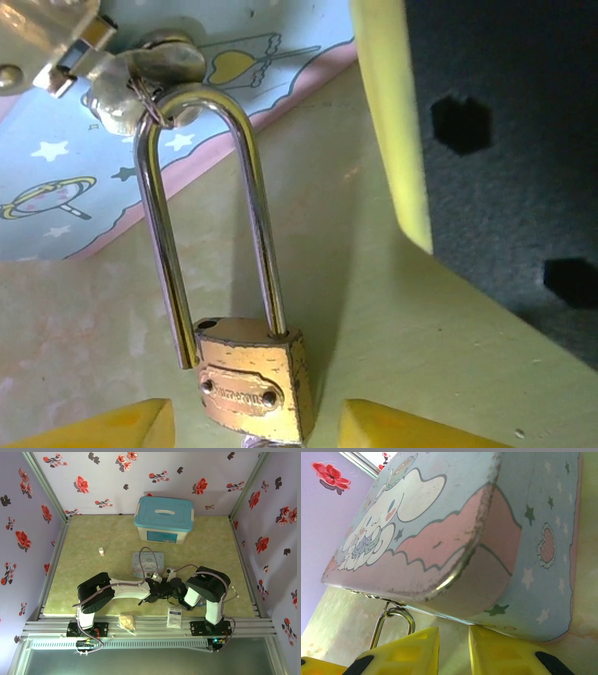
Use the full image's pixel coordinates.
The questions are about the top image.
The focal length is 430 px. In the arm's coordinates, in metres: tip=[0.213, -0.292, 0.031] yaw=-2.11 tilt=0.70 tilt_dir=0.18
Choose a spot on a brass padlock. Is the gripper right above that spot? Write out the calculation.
Brass padlock: at (253, 386)
Spot straight below the gripper: (255, 394)
Error right in the picture ~ 0.000 m
Error up in the picture ~ 0.002 m
Picture right, in the arm's axes = (cos(yaw), sin(yaw)) = (cos(-2.11), sin(-2.11)) = (-0.513, -0.858)
Picture up, in the arm's axes = (-sin(yaw), cos(yaw)) = (0.858, -0.513)
Move = error right * picture right + error up * picture up = 0.000 * (-0.513, -0.858) + 0.002 * (0.858, -0.513) = (0.002, -0.001) m
Goal = tip + move = (0.213, -0.292) + (0.002, -0.001) = (0.215, -0.293) m
Length of the move = sqrt(0.002**2 + (-0.001)**2) = 0.002 m
Lined up (within 0.02 m)? 0.002 < 0.02, so yes
